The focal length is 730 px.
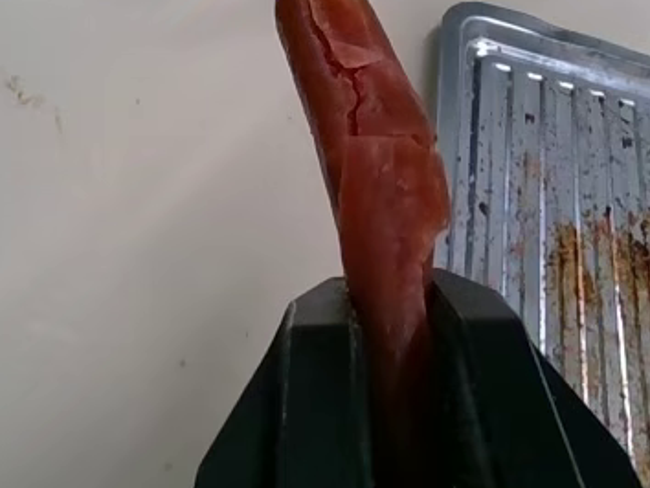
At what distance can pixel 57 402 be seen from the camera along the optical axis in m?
0.177

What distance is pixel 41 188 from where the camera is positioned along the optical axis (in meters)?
0.205

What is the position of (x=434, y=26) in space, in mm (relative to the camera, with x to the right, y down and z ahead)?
(41, -82, 271)

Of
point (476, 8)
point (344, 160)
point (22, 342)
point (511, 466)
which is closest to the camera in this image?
point (511, 466)

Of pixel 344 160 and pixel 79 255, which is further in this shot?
pixel 79 255

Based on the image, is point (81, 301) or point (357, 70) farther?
point (81, 301)

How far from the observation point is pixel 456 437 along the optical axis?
0.219ft

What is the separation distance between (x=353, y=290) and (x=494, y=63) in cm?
20.2

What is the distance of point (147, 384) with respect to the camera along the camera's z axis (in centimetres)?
18.4

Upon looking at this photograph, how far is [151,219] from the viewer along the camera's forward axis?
0.684ft

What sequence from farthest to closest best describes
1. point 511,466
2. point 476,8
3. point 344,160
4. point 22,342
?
point 476,8 → point 22,342 → point 344,160 → point 511,466

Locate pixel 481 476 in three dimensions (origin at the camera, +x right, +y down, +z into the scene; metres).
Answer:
(0.013, 0.020, 0.061)

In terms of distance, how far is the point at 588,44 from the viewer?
271mm

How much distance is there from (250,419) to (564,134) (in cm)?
22.0

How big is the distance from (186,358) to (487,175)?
11.6 centimetres

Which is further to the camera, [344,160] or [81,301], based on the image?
[81,301]

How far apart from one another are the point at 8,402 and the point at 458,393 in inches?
5.52

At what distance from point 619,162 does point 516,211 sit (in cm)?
5.2

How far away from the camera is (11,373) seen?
0.178m

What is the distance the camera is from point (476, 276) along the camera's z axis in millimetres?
218

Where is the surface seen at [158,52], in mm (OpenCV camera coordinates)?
(-54, -63, 239)

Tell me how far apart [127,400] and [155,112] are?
0.092 meters

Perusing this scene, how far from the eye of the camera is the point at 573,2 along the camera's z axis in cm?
30.5
